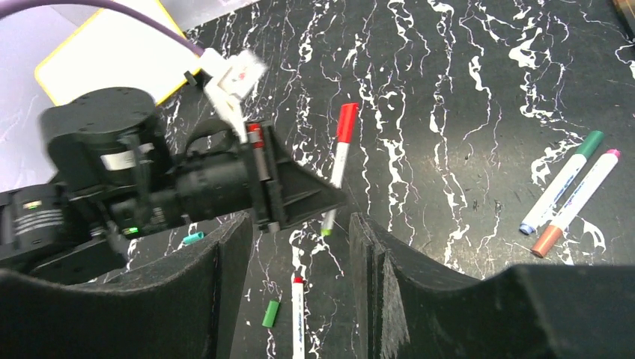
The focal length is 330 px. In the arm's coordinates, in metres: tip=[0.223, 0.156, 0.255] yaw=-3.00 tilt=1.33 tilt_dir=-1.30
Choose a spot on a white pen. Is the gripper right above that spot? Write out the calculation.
White pen: at (329, 218)
Going straight down, the gripper lands at: (409, 280)
Error right in the image ~ -0.069 m
Error up in the image ~ 0.064 m
Image right, in the arm's axes = (cos(yaw), sin(yaw)) = (cos(-3.00), sin(-3.00)) = (-0.990, -0.141)
Image up, in the arm's axes = (-sin(yaw), cos(yaw)) = (0.141, -0.990)
Move = error right * image right + error up * image up = -0.069 * (-0.990, -0.141) + 0.064 * (0.141, -0.990) = (0.077, -0.054) m
New position = tip + move = (0.223, 0.156) + (0.077, -0.054) = (0.300, 0.102) m
Length of the move = sqrt(0.077**2 + (-0.054)**2) = 0.094 m
Lined up (within 0.02 m)? 0.094 >= 0.02, so no
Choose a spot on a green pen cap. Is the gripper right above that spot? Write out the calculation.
Green pen cap: at (594, 138)
Going straight down, the gripper lands at: (409, 280)
Error right in the image ~ 0.196 m
Error up in the image ~ 0.121 m
Image right, in the arm's axes = (cos(yaw), sin(yaw)) = (cos(-3.00), sin(-3.00)) = (-0.990, -0.141)
Image up, in the arm's axes = (-sin(yaw), cos(yaw)) = (0.141, -0.990)
Move = error right * image right + error up * image up = 0.196 * (-0.990, -0.141) + 0.121 * (0.141, -0.990) = (-0.177, -0.147) m
New position = tip + move = (0.223, 0.156) + (-0.177, -0.147) = (0.046, 0.009) m
Length of the move = sqrt((-0.177)**2 + (-0.147)**2) = 0.230 m
Lined up (within 0.02 m)? 0.230 >= 0.02, so no
